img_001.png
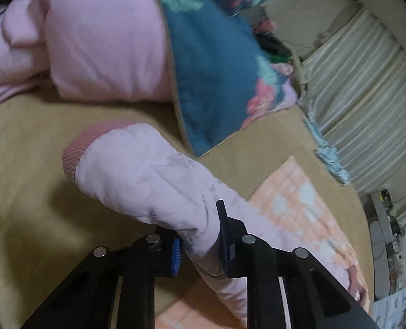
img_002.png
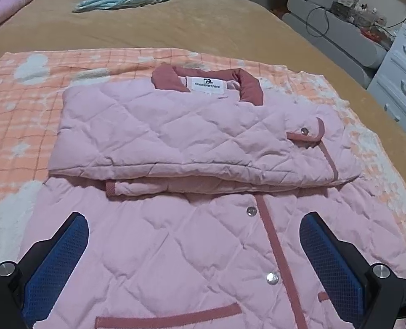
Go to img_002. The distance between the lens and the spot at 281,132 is 0.40 meters.
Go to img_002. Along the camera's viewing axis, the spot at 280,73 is 0.67 meters out.
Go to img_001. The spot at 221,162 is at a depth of 0.33 meters.
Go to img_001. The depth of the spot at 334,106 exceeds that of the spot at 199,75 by 1.57 meters.
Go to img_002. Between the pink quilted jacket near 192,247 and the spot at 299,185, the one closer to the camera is the pink quilted jacket near 192,247.
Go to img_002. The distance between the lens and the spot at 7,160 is 0.32 meters.
